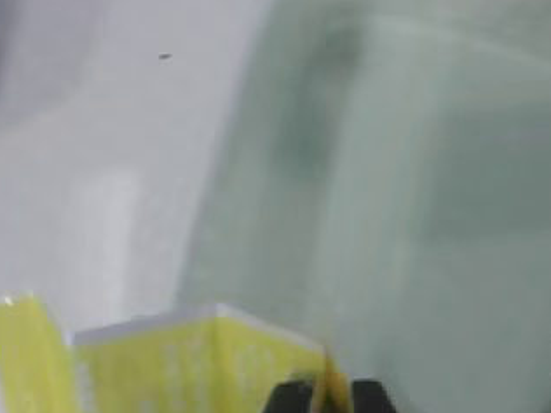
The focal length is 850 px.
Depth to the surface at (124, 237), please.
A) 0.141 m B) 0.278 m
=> B)
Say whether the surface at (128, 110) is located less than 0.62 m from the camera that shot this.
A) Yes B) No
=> A)
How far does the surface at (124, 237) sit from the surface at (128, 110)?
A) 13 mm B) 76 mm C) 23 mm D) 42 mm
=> D)
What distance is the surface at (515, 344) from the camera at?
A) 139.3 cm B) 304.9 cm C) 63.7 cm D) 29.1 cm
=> D)
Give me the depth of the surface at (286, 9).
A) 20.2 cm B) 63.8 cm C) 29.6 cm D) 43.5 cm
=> C)
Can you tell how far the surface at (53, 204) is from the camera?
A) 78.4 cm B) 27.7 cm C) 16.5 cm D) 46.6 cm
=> B)
